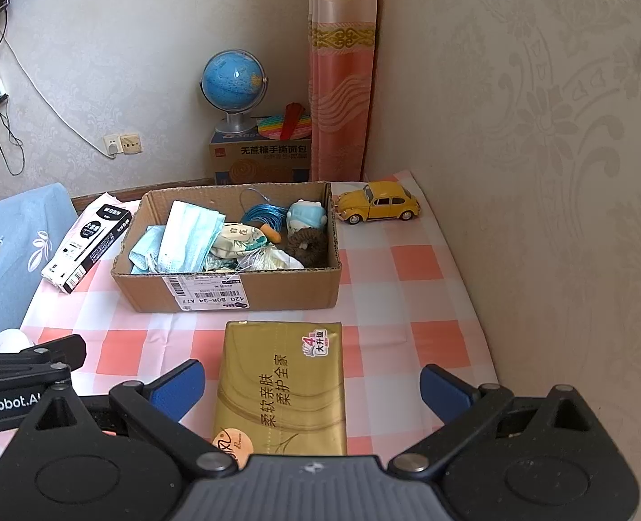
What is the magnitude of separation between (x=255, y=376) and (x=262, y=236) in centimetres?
18.1

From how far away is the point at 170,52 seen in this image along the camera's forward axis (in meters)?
0.93

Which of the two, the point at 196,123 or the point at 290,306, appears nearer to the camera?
the point at 290,306

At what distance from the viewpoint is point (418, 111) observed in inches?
19.82

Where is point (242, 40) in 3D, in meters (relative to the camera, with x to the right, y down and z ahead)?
(-0.262, -0.764, 0.950)

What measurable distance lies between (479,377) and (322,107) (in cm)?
70.0

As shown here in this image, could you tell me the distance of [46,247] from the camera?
0.66 m

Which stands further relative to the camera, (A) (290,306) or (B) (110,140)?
(B) (110,140)

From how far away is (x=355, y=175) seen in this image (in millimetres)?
935

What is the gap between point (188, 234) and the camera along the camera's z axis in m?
0.32

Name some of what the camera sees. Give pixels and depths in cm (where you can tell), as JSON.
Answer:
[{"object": "open cardboard box", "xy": [236, 289], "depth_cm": 30.8}, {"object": "gold tissue pack", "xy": [283, 384], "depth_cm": 22.6}, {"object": "black-and-white pen box", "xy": [87, 240], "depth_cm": 39.1}, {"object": "pink-and-white checked cloth", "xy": [420, 267], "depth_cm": 38.9}, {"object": "yellow toy car", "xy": [379, 202], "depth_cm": 43.0}, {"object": "brown knitted ring", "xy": [310, 245]}]

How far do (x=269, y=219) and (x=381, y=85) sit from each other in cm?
50.9

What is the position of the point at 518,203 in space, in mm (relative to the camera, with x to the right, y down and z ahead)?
(184, -57, 270)

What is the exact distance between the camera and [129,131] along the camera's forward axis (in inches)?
44.23

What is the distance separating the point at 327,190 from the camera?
381 millimetres

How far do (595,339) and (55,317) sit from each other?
1.821 ft

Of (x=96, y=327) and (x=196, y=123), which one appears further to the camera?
(x=196, y=123)

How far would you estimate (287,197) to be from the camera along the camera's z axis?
0.39 metres
